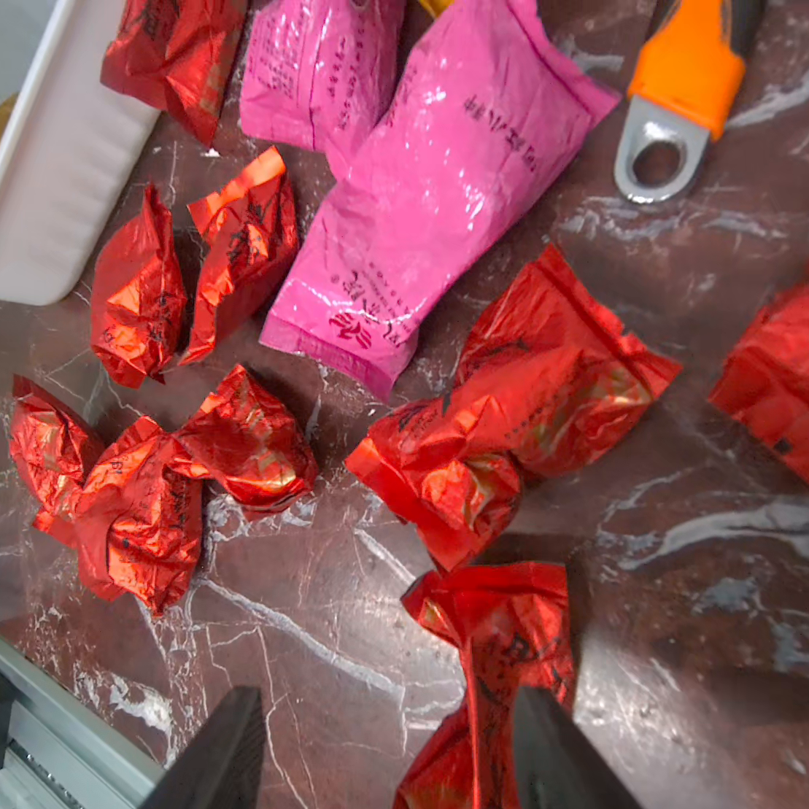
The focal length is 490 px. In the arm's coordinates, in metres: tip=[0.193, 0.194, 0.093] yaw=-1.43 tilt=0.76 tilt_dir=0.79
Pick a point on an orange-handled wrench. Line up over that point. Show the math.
Orange-handled wrench: pixel (690, 68)
Spot straight below the gripper: (480, 639)
Offset right in the picture ≈ 0.061 m
Offset up in the picture ≈ 0.149 m
Picture right, in the arm's axes = (cos(yaw), sin(yaw)) = (cos(-1.43), sin(-1.43)) = (0.140, -0.990)
Picture up, in the arm's axes = (-sin(yaw), cos(yaw)) = (0.990, 0.140)
Move = offset right × picture right + offset up × picture up = 0.061 × (0.140, -0.990) + 0.149 × (0.990, 0.140) = (0.156, -0.040) m
New position = tip + move = (0.193, 0.194) + (0.156, -0.040) = (0.349, 0.154) m
Length of the move = √(0.156² + (-0.040)²) = 0.161 m
Lined up to begin with (within 0.02 m)? 0.161 ≥ 0.02, so no
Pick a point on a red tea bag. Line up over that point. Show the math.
Red tea bag: pixel (141, 293)
Spot straight below the gripper: (480, 639)
Offset right in the picture ≈ -0.166 m
Offset up in the picture ≈ 0.127 m
Picture right, in the arm's axes = (cos(yaw), sin(yaw)) = (cos(-1.43), sin(-1.43)) = (0.140, -0.990)
Picture up, in the arm's axes = (-sin(yaw), cos(yaw)) = (0.990, 0.140)
Move = offset right × picture right + offset up × picture up = -0.166 × (0.140, -0.990) + 0.127 × (0.990, 0.140) = (0.102, 0.182) m
New position = tip + move = (0.193, 0.194) + (0.102, 0.182) = (0.295, 0.376) m
Length of the move = √(0.102² + 0.182²) = 0.209 m
Lined up to begin with (within 0.02 m)? 0.209 ≥ 0.02, so no
